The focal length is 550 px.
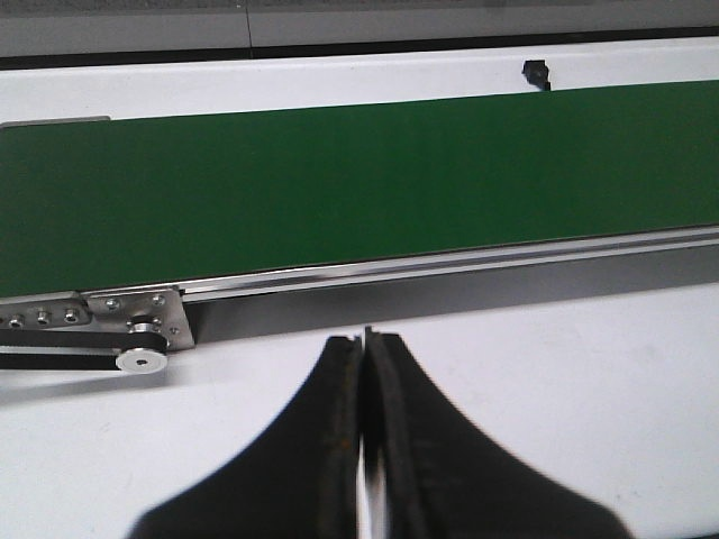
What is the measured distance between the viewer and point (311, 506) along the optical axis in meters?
0.060

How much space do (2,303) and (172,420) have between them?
11.4cm

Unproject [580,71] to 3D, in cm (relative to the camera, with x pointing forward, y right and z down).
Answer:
(59.1, 23.4, -18.5)

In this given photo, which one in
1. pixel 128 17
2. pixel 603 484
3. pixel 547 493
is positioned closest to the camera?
pixel 547 493

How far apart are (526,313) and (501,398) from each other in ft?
0.228

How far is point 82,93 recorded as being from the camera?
0.528 m

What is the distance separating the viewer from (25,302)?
300 mm

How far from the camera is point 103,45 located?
0.553m

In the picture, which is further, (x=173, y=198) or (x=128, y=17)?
(x=128, y=17)

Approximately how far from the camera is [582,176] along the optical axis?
38.1 cm

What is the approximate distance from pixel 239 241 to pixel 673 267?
326 mm

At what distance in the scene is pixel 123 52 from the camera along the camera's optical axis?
56.1 cm

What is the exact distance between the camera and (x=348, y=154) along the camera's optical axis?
387 millimetres

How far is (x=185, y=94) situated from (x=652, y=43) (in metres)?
0.517

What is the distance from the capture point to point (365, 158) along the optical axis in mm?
385

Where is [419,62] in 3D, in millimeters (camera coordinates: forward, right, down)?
(589, 63, -194)

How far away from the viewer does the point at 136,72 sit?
55.4 centimetres

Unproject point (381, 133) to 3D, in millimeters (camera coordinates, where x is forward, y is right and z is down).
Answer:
(403, 15, -82)

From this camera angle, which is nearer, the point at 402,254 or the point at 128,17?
the point at 402,254

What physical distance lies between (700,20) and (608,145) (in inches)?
14.25

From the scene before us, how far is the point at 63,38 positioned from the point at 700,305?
1.986ft

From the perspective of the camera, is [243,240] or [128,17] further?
[128,17]

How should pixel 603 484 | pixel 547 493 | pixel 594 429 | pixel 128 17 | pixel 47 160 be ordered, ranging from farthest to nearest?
pixel 128 17 → pixel 47 160 → pixel 594 429 → pixel 603 484 → pixel 547 493
